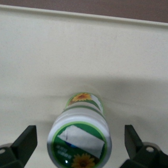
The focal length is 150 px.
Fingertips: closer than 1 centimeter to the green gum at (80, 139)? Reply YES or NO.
NO
